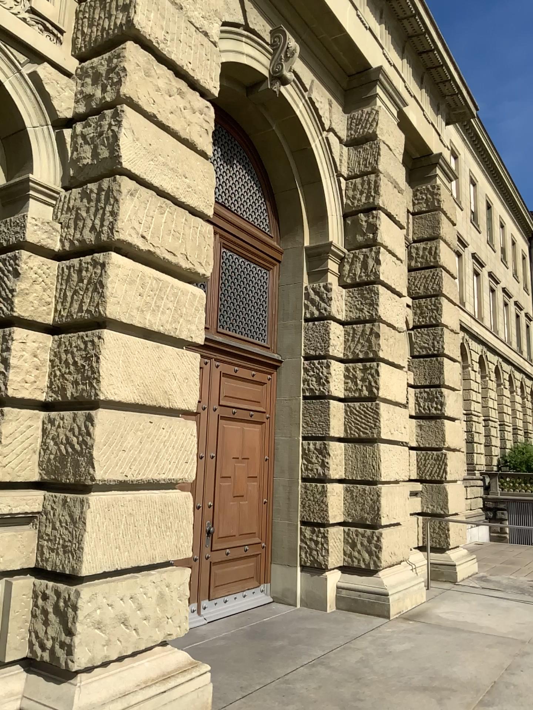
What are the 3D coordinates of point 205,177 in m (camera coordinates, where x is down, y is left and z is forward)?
(-1.32, 0.47, 4.61)

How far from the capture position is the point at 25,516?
3.59 metres

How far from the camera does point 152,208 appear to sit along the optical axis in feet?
13.3

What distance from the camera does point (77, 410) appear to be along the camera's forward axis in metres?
3.71

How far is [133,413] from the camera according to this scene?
12.6 feet

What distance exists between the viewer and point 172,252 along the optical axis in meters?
4.15

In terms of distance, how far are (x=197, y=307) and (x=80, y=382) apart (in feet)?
3.48

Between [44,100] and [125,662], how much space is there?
3.72 m

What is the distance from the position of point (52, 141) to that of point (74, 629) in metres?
3.15

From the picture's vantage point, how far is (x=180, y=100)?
175 inches

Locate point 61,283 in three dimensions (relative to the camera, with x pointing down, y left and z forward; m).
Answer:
(-0.42, 1.34, 3.89)

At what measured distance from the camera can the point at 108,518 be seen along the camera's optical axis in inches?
142

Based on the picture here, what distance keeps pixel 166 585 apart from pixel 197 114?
136 inches

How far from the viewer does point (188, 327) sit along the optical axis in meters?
4.28

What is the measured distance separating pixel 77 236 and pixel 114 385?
106 centimetres

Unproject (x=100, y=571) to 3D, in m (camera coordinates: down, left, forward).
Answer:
(1.33, 0.98, 3.51)

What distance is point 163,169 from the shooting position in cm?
416
